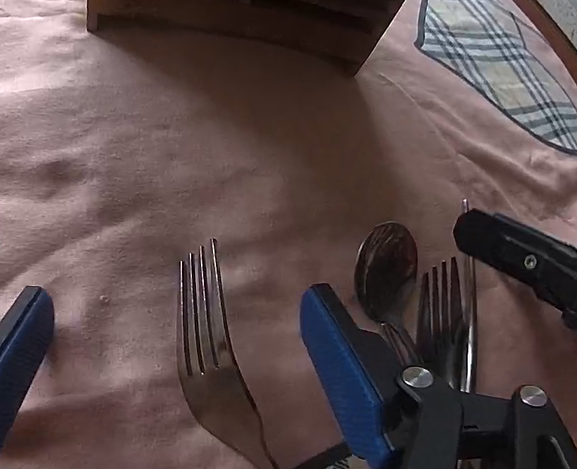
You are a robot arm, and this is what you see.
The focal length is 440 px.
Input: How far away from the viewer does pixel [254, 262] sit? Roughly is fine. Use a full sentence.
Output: Seen from the camera, pixel [254, 262] lies at a depth of 15 centimetres.
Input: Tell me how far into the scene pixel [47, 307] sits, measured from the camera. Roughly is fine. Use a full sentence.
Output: From where the picture was taken, pixel [47, 307] is about 10 centimetres away.
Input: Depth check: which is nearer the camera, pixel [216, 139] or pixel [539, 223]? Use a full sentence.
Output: In the comparison between pixel [216, 139] and pixel [539, 223], the closer to the camera is pixel [216, 139].
